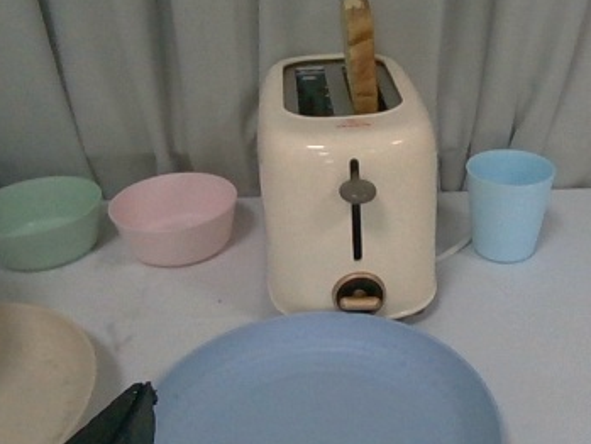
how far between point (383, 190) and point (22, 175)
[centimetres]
43.5 cm.
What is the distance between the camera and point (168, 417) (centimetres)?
44.2 cm.
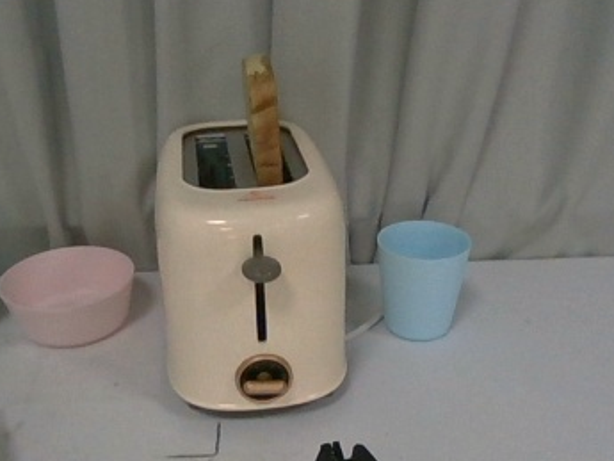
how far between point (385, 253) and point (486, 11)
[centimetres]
21.2 cm.
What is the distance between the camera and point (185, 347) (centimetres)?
47.9 cm.
